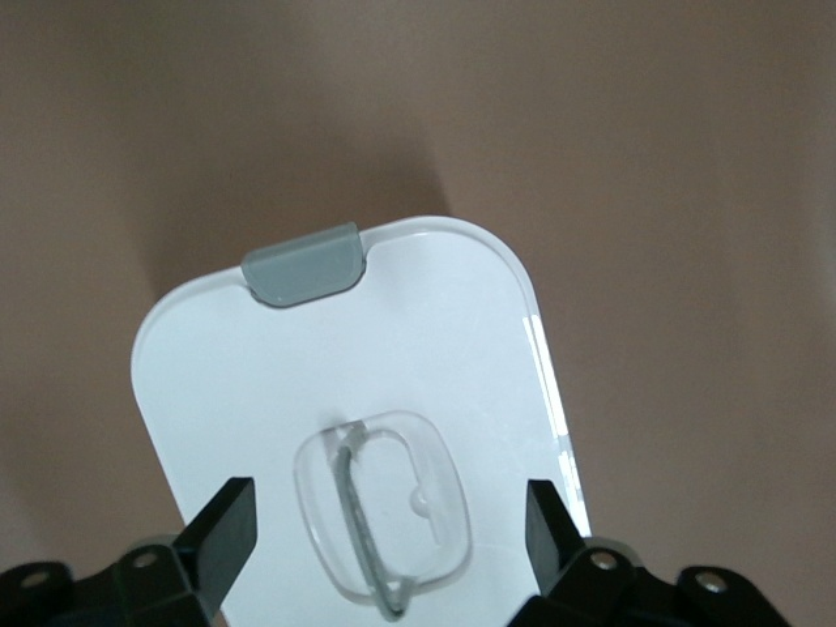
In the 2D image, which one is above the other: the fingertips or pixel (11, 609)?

the fingertips

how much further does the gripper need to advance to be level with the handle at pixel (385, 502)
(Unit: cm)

13.9 cm

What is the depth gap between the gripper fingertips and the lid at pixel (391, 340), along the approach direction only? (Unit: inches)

4.9 in

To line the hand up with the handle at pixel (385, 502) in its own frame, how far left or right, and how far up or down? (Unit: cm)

1.2 cm left, 6.2 cm down

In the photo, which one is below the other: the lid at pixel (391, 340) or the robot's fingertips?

the robot's fingertips

